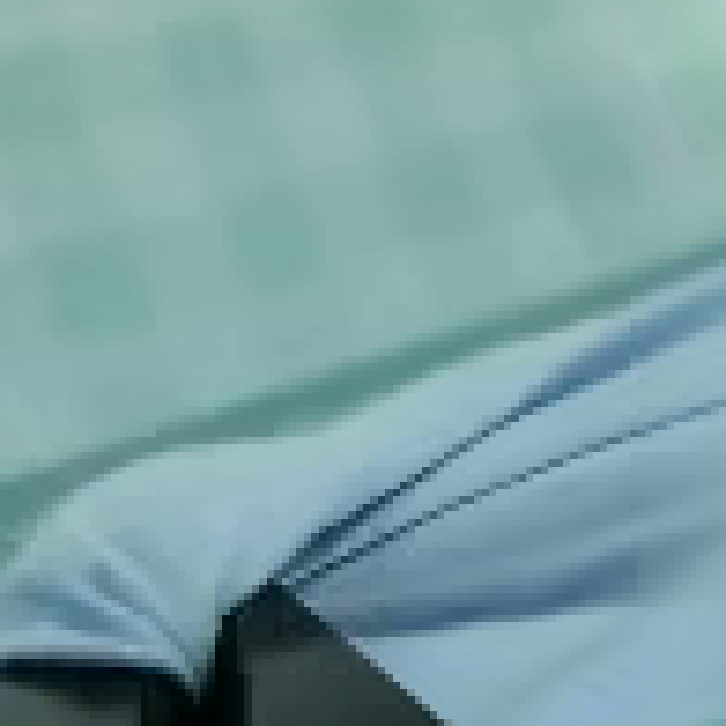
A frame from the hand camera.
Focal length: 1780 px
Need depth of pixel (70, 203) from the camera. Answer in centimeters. 64.1 cm
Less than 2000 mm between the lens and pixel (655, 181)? yes
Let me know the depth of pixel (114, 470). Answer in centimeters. 61.8 cm
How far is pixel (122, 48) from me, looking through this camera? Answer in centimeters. 66.7 cm
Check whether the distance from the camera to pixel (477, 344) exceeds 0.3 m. yes
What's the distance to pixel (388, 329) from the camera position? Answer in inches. 27.2 in
